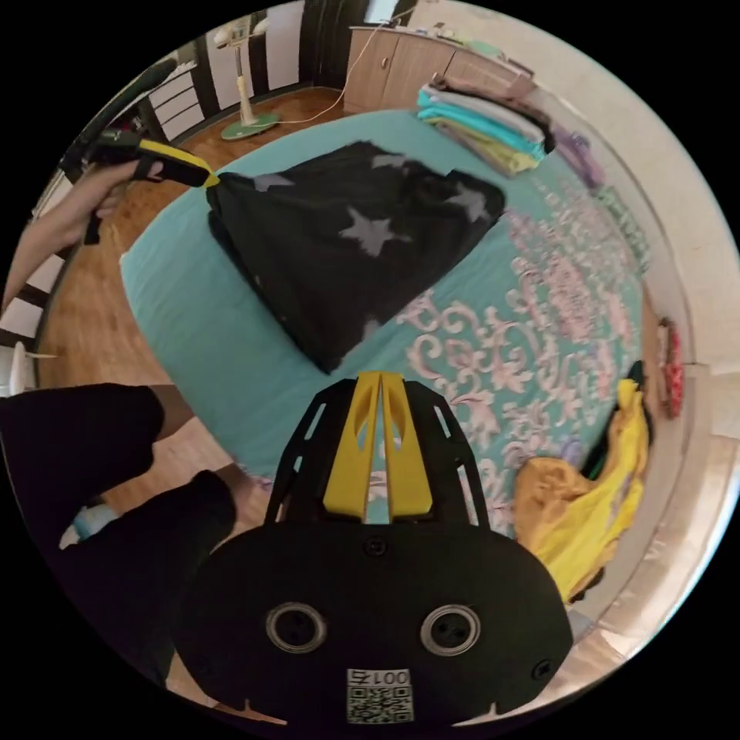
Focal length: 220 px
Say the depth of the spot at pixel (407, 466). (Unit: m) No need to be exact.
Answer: 0.07 m
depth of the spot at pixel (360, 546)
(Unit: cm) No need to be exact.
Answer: 4 cm
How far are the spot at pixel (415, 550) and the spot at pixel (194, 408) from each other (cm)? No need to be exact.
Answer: 26 cm
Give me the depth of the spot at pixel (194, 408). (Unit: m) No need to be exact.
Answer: 0.19 m
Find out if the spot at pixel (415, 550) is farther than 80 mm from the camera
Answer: nope
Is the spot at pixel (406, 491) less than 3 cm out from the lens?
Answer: nope
